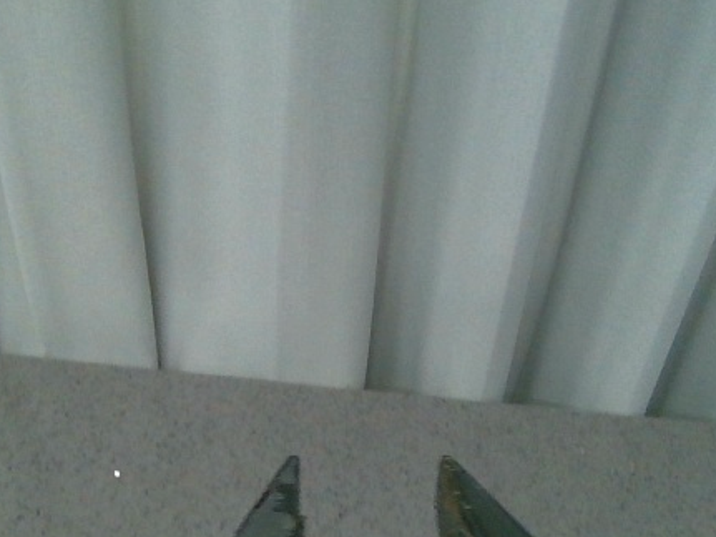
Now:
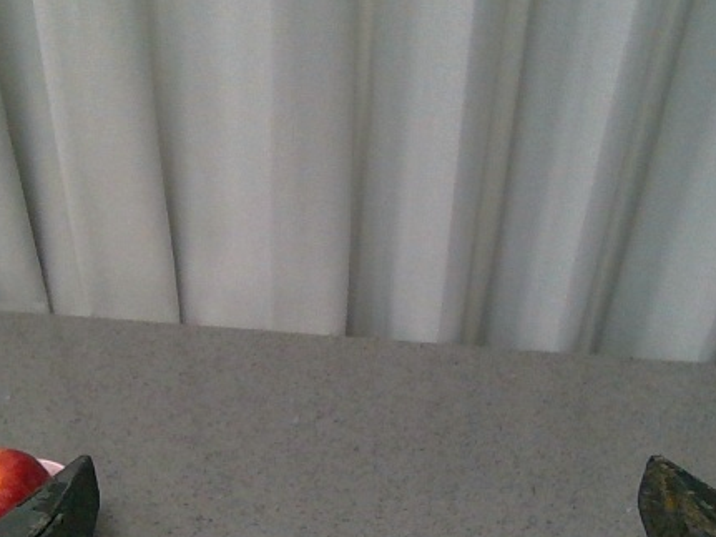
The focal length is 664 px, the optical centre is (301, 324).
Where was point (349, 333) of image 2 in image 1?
[370, 387]
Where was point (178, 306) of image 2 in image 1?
[156, 347]
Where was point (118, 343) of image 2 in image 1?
[78, 397]
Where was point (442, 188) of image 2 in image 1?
[504, 212]
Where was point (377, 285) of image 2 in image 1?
[408, 326]
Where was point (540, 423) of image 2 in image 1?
[628, 524]
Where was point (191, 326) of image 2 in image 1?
[173, 373]
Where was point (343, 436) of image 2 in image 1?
out of view
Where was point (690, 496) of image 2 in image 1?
on the gripper
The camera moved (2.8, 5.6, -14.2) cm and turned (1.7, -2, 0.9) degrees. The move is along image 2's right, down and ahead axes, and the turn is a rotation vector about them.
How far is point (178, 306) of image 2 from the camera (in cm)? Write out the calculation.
Same point in image 1: (156, 347)
Lens distortion: small
Without the rotation = (156, 347) rotated by (-1.7, 2, -0.9) degrees = (180, 369)
Disparity in y = 369 − 306 = 63 px
Pixels from centre = 369 − 324 = 45 px
Depth = (focal length × move down − pixels from centre × move ahead) ÷ disparity = (664 × 5.6 − 45 × (-14.2)) ÷ 63 = (3718.4 − (-639)) ÷ 63 = 4357.4 ÷ 63 = 69.2 cm
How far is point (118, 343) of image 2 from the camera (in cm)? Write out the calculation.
Same point in image 1: (78, 397)
Lens distortion: small
Without the rotation = (78, 397) rotated by (-1.7, 2, -0.9) degrees = (104, 419)
Disparity in y = 419 − 343 = 76 px
Pixels from centre = 419 − 324 = 95 px
Depth = (focal length × move down − pixels from centre × move ahead) ÷ disparity = (664 × 5.6 − 95 × (-14.2)) ÷ 76 = (3718.4 − (-1349)) ÷ 76 = 5067.4 ÷ 76 = 66.7 cm
